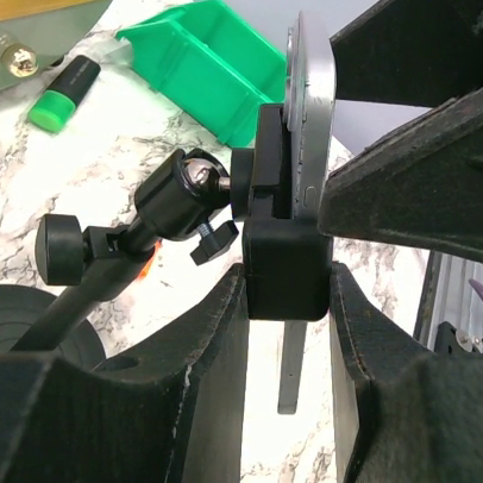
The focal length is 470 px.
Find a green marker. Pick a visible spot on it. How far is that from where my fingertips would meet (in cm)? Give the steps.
Where the fingertips would meet: at (290, 274), depth ≈ 14.9 cm
Green marker: at (61, 99), depth ≈ 38.8 cm
Forward = object depth − fingertip depth = 38.8 − 14.9 = 23.9 cm
Right of the fingertips ≈ -20.4 cm
Down from the fingertips ≈ -11.6 cm
Distance = √(forward² + right² + down²) = √(23.9² + (-20.4)² + (-11.6)²) = 33.5 cm
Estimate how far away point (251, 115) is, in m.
0.486
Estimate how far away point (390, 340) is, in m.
0.085
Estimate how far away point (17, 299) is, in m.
0.282
